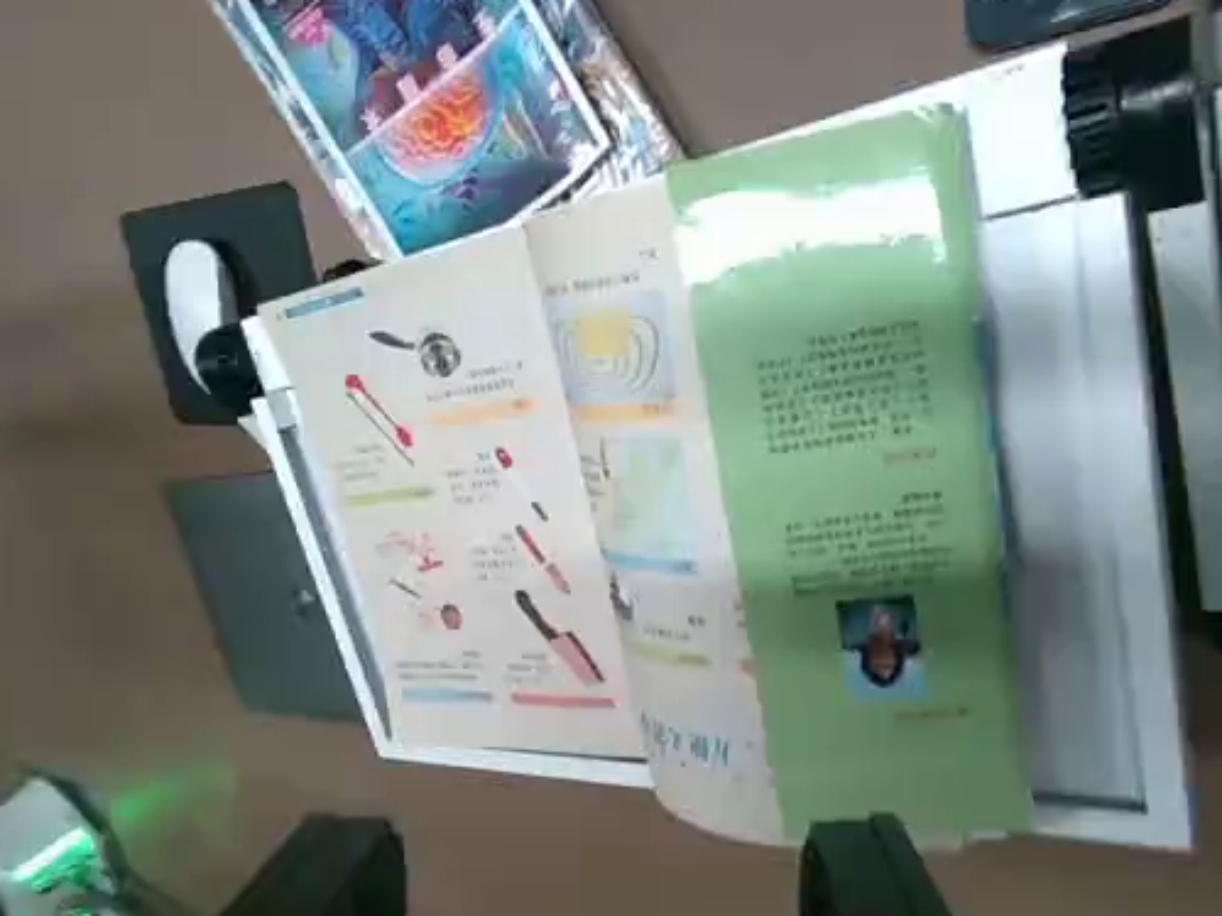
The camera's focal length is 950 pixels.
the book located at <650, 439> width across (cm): 23.5
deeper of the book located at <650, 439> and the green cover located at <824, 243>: book
